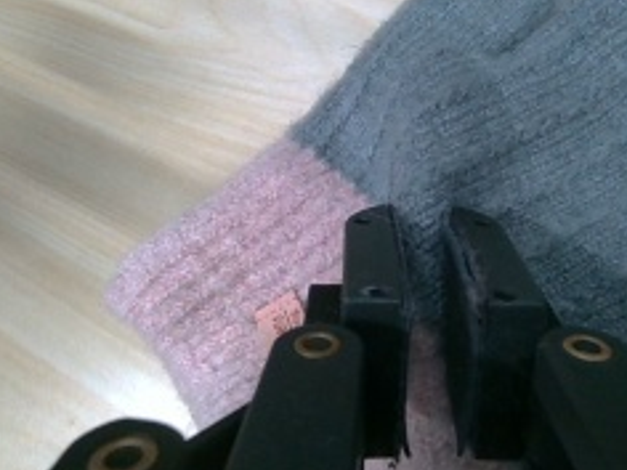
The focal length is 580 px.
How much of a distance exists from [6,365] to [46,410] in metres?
0.023

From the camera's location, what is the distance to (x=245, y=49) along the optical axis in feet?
0.676

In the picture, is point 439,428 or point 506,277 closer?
point 506,277

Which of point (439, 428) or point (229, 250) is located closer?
point (439, 428)

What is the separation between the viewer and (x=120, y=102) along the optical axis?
0.218m

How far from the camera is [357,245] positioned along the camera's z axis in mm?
96

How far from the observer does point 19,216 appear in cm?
22.1

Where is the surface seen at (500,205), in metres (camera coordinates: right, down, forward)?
(0.047, -0.007, 0.140)

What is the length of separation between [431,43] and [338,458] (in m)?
0.146

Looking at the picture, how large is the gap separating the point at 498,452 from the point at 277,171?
0.113 meters

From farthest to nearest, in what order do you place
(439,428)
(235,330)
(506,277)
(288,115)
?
(288,115)
(235,330)
(439,428)
(506,277)

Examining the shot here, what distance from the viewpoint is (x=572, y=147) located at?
14.7 cm

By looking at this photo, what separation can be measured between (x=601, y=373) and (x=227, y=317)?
120mm

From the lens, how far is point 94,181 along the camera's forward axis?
0.214 metres

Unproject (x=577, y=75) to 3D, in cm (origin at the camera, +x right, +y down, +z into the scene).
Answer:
(7.4, -4.5, 15.5)

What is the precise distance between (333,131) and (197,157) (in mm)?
55

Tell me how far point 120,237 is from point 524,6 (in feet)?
0.497

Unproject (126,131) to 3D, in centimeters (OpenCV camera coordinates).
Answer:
(-6.8, -3.8, 21.5)

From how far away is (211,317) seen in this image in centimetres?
16.9

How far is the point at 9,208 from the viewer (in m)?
0.223

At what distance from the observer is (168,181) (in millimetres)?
204

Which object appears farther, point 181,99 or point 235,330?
point 181,99

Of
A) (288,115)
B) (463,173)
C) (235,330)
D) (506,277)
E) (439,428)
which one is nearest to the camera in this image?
(506,277)
